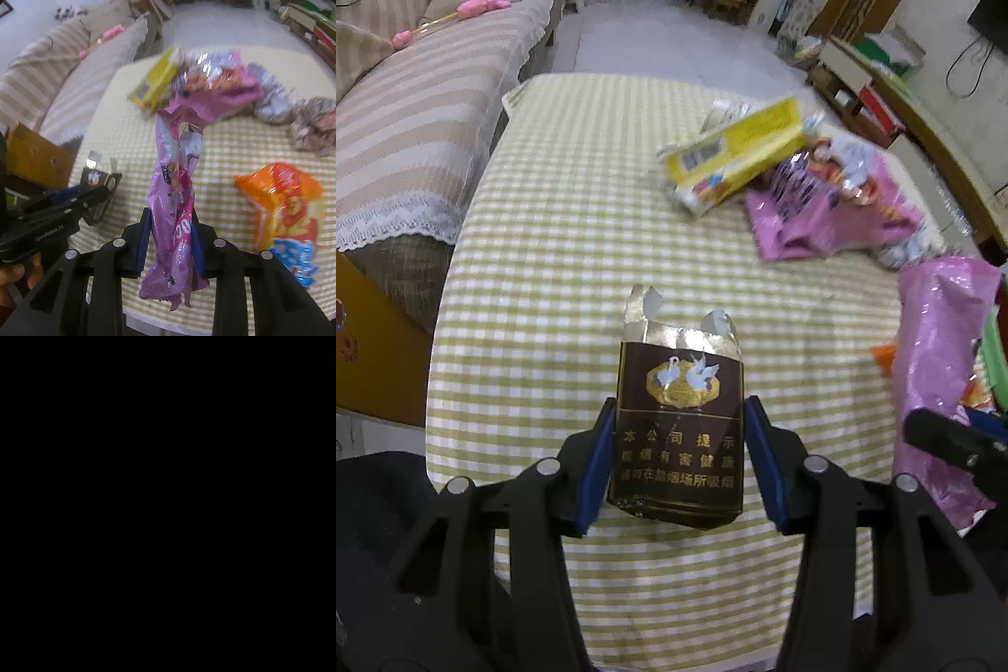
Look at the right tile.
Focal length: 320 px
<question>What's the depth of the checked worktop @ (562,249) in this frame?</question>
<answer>0.181 metres</answer>
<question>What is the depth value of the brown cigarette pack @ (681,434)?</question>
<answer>0.108 metres</answer>
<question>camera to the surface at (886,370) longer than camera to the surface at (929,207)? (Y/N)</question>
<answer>N</answer>
